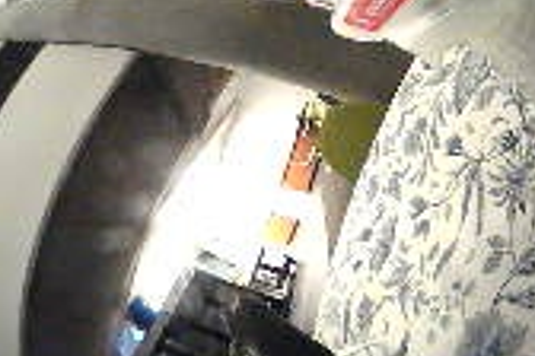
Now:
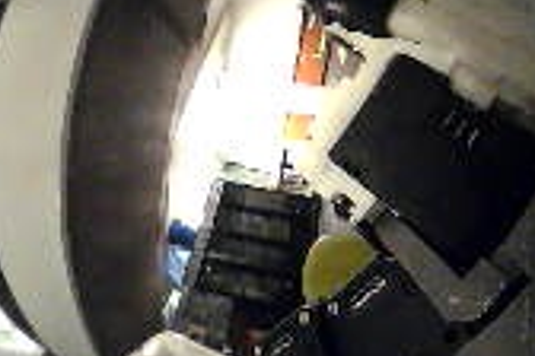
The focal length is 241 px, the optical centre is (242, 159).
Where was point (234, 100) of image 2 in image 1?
[221, 192]
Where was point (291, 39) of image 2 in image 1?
[287, 141]
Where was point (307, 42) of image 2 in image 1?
[299, 150]
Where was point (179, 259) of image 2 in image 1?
[133, 336]
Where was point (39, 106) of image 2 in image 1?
[43, 152]
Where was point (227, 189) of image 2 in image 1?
[198, 277]
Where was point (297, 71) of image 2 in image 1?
[287, 173]
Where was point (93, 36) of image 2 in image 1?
[108, 108]
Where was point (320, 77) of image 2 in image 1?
[306, 183]
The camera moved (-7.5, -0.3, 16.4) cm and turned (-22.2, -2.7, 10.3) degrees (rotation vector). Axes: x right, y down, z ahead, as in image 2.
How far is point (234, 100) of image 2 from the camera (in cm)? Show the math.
In image 1: (221, 192)
Lens distortion: small
Without the rotation = (221, 192) rotated by (22.2, 2.7, -10.3) degrees = (230, 100)
Disparity in x = 230 − 234 = -4 px, too small to triangulate
Estimated depth ≈ 536.3 cm
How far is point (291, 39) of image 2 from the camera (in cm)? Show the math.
In image 1: (287, 141)
Lens distortion: too large to triangulate
Estimated depth ≈ 510.9 cm
